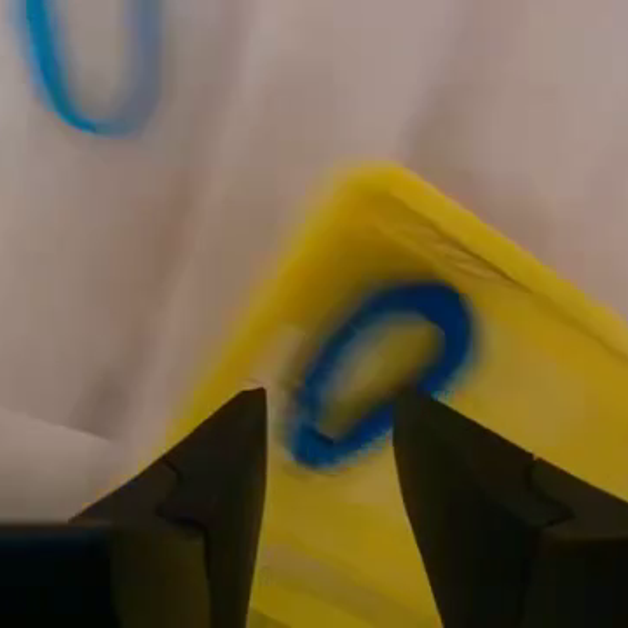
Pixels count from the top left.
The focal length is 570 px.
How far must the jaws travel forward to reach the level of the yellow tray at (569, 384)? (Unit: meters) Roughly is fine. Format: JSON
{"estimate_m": 0.05}
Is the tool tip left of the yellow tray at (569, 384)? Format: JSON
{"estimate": true}
